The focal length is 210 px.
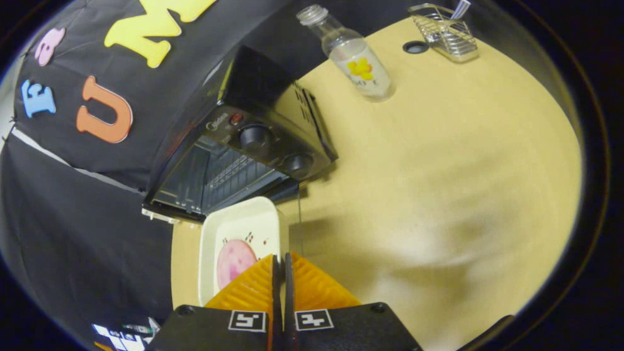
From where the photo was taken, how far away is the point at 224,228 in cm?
20.6

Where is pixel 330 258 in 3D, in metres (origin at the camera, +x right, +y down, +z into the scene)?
(0.028, 0.126, 0.253)

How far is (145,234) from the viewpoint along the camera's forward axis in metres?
0.754

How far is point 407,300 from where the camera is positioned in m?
0.167

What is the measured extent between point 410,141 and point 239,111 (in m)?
0.215

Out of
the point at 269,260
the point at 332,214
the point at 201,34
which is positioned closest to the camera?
the point at 269,260

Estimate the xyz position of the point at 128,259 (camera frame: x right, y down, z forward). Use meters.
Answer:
(-0.896, 0.497, 0.613)

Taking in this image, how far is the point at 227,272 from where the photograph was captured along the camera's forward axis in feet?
0.552

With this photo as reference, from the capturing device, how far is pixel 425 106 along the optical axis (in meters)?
0.245

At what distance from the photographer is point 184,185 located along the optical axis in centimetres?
40.6

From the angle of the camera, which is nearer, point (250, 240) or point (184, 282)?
point (250, 240)

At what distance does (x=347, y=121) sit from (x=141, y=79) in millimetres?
651

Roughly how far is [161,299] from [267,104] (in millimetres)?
1193

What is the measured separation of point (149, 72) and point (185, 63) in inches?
5.32

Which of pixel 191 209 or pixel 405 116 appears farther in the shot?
pixel 191 209

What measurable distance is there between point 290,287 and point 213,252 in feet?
0.482

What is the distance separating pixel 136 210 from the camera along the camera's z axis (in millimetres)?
769

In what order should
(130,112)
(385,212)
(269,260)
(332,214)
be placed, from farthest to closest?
(130,112), (332,214), (385,212), (269,260)

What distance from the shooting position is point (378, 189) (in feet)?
0.836

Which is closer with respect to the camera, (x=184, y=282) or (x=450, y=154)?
(x=450, y=154)

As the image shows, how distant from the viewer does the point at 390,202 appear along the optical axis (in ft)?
0.775

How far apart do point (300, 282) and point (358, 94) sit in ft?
1.144

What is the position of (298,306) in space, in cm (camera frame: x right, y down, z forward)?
(-0.3, 7.2, 7.9)
